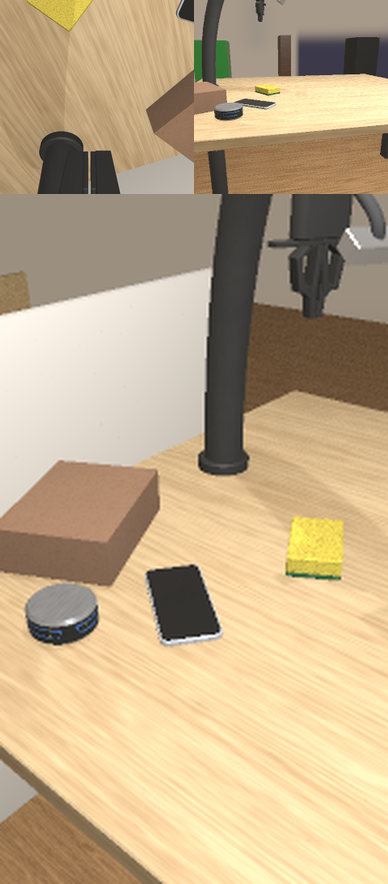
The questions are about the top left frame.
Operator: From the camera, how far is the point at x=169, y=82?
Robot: 46.8 centimeters
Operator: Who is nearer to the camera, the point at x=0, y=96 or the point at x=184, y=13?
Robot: the point at x=184, y=13
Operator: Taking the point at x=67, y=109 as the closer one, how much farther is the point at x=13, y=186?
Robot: 11.7 centimeters
